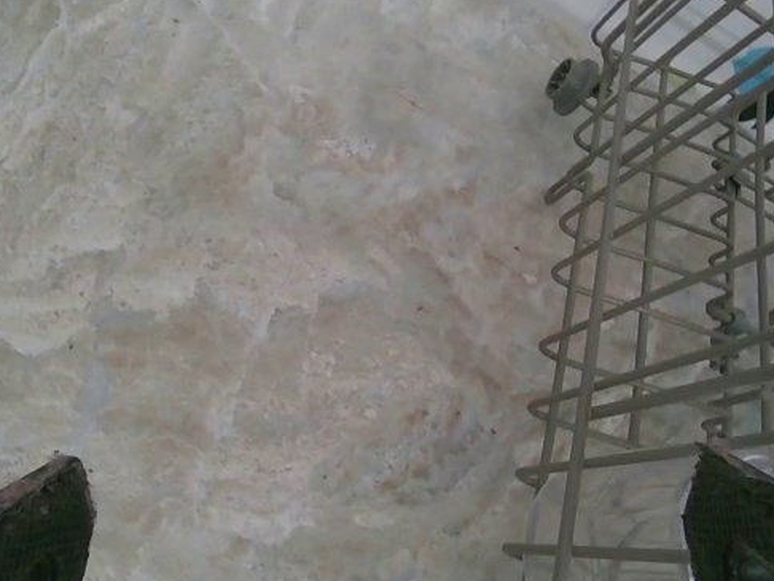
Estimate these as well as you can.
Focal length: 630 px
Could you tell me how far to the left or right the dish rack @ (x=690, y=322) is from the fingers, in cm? 17 centimeters right.
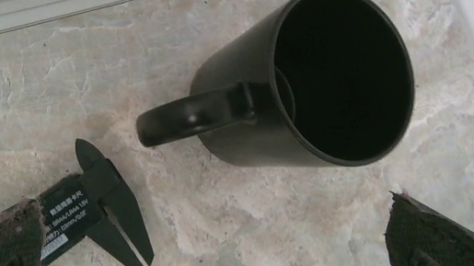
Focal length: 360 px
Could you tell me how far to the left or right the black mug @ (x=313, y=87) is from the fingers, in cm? 6 centimeters right.
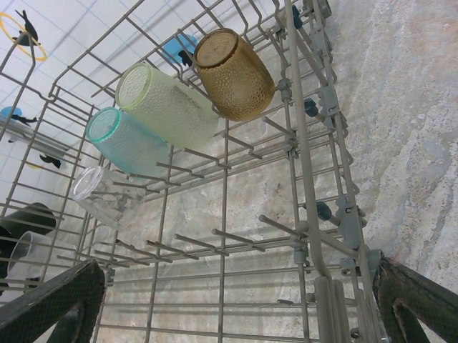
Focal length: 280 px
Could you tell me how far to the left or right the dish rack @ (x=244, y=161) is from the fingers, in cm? 1 centimeter right.
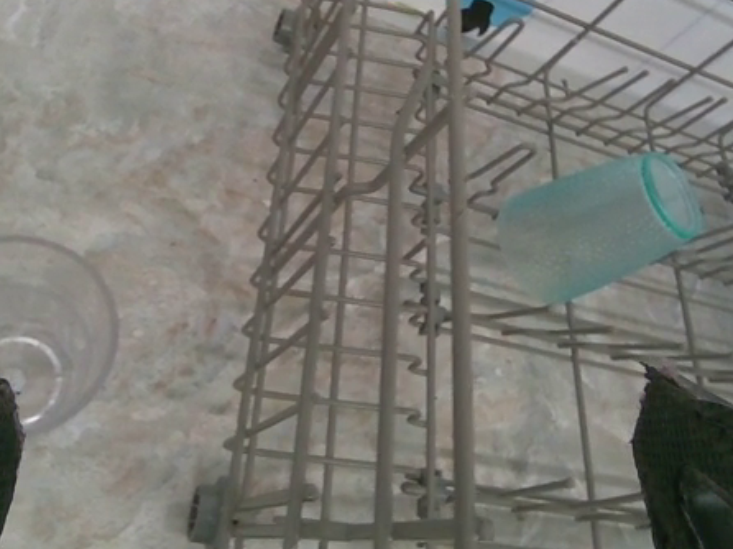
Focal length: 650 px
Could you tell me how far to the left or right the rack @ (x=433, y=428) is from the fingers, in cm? 6 centimeters right.
